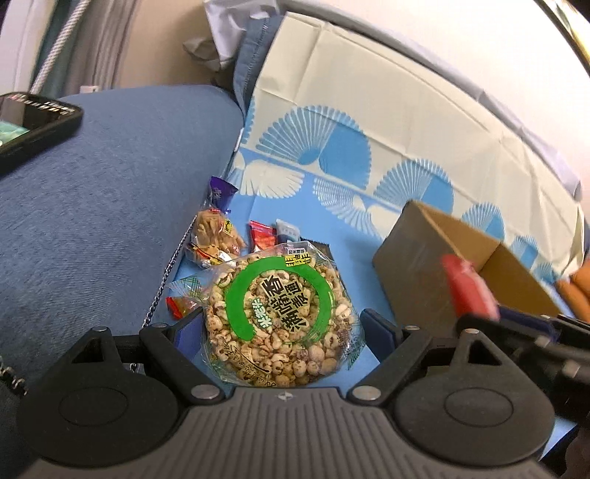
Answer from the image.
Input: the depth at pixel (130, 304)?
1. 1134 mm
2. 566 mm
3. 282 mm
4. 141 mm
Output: 4
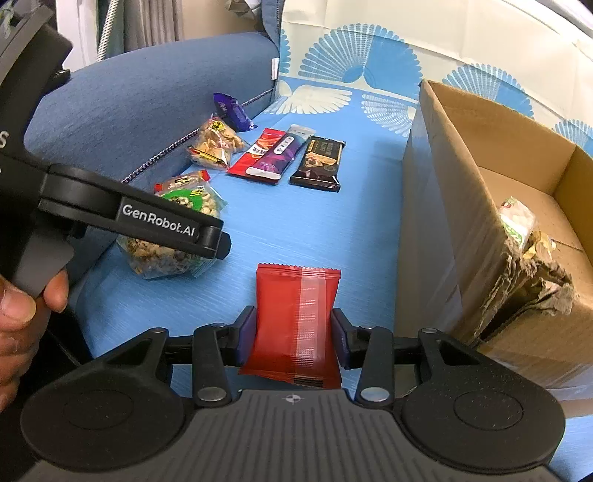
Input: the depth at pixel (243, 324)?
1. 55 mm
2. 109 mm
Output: 2
